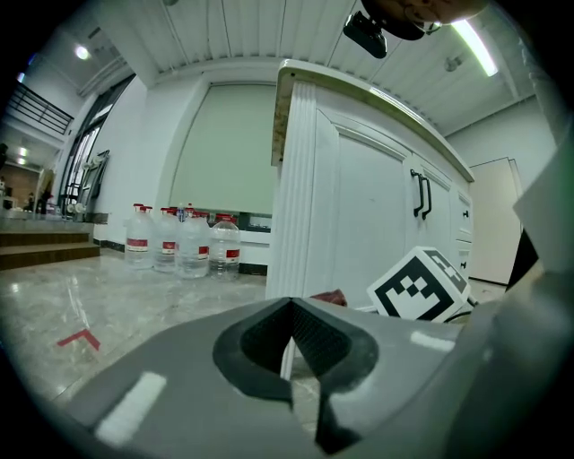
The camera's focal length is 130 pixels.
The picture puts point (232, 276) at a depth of 0.94 m.
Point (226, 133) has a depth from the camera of 1.32 m.
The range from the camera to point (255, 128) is 1.36 m.
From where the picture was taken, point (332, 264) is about 0.22 m away.
